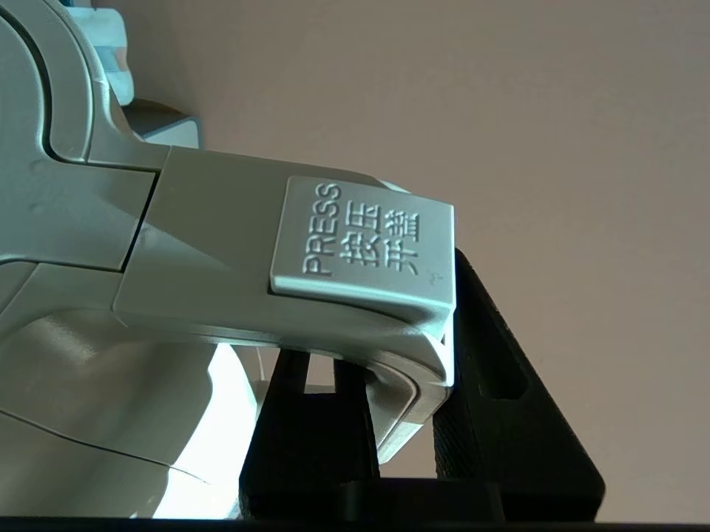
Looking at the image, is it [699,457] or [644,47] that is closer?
[644,47]

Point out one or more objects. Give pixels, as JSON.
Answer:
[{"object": "angular handle", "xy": [214, 244]}, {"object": "PRESS lid button", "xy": [364, 240]}]

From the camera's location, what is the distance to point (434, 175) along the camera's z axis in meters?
0.38

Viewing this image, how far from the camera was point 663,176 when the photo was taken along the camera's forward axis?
343 millimetres

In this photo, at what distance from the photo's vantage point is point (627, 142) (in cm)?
33.8

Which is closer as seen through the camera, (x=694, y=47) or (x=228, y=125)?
(x=694, y=47)

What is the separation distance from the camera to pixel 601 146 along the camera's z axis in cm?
34.4

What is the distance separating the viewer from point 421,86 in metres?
0.35

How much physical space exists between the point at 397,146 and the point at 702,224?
0.24 metres

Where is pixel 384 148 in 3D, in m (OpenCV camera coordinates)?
(0.023, -0.093, 0.382)

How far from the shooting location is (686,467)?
0.46 m

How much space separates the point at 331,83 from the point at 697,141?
264 millimetres

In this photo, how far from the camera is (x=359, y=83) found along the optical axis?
14.24 inches

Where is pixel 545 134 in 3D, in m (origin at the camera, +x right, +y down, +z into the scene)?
(0.139, -0.096, 0.349)

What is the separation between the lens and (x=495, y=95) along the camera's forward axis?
34.4cm

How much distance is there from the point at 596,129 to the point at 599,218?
0.07m
